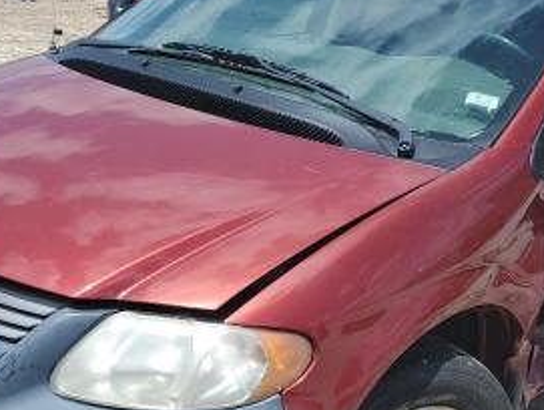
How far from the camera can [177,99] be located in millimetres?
3326

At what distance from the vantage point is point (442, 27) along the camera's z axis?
3.47m

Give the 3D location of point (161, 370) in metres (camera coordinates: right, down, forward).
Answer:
(-0.25, 0.37, 2.42)

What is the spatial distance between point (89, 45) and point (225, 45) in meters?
0.55

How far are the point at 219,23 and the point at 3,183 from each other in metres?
1.26

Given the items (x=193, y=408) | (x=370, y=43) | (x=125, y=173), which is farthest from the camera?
(x=370, y=43)

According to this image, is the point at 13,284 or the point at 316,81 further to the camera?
the point at 316,81

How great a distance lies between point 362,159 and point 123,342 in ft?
2.91

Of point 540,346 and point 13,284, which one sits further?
point 540,346

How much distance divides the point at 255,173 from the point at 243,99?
1.47 feet

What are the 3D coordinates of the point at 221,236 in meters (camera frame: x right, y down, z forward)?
(-0.12, 0.07, 2.59)

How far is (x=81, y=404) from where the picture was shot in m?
2.43

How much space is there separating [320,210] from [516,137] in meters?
0.78

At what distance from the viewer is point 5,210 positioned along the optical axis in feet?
8.95

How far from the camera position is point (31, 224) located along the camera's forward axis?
266 cm

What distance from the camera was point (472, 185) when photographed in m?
2.96

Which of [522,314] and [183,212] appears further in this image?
[522,314]

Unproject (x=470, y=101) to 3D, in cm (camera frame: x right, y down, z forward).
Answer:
(60, -31, 326)

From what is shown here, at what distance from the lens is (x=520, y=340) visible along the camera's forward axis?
10.7 feet

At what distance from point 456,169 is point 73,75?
1.36 m

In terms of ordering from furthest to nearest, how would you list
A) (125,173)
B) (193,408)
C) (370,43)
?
(370,43), (125,173), (193,408)

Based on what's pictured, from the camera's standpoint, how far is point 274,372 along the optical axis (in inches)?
96.2

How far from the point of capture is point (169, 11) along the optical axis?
13.2ft
